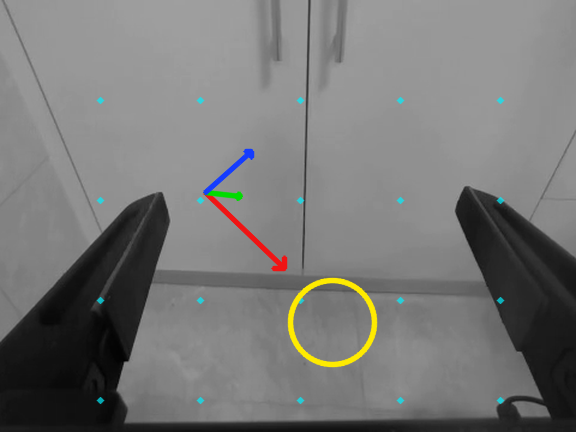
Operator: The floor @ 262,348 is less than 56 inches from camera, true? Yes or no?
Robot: Yes
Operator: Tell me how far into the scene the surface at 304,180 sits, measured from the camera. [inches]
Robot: 28.0 inches
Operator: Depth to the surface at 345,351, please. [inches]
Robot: 34.3 inches
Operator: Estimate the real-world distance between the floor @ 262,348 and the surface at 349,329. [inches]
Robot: 8.2 inches
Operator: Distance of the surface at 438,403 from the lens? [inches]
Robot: 30.9 inches
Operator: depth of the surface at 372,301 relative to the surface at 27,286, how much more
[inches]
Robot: 12.3 inches
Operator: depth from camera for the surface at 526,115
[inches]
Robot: 23.9 inches
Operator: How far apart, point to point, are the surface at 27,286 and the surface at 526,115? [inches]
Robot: 33.6 inches
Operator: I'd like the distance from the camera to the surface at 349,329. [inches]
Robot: 35.6 inches
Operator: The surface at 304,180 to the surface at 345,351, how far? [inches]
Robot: 16.3 inches
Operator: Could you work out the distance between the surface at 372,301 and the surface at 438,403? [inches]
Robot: 10.2 inches
